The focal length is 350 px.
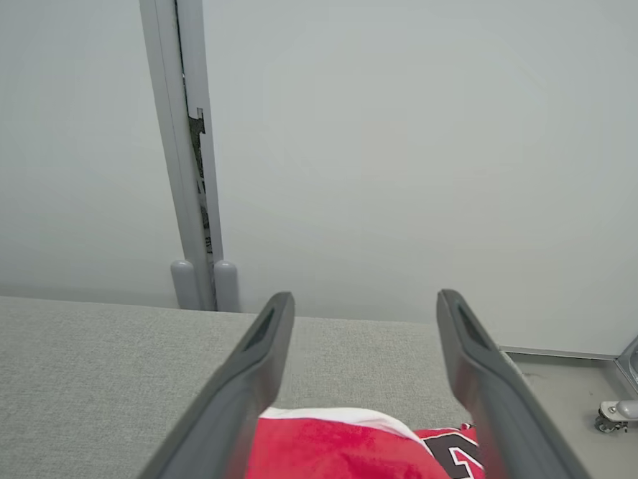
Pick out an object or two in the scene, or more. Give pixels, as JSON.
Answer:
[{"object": "red garment", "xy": [348, 460]}, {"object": "caster", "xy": [611, 424]}]

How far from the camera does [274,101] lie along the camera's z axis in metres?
0.507

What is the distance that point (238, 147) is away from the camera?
553 mm

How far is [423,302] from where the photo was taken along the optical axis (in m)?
0.725

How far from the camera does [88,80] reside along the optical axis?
1.598 ft

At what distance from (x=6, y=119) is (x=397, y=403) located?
2.053 feet

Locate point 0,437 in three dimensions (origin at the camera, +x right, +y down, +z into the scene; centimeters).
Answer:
(-23.2, 14.4, 27.1)

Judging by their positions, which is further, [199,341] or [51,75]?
[51,75]

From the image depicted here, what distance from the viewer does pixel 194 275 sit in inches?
27.22

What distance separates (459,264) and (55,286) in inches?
29.80

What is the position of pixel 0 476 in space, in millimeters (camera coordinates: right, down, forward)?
(-215, 160, 249)

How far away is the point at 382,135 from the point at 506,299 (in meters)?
0.446

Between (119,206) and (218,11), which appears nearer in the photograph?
(218,11)

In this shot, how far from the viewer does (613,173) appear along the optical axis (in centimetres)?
52.1

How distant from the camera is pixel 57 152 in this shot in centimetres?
54.7

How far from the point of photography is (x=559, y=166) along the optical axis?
52.6cm

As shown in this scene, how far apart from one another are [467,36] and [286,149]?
0.293m
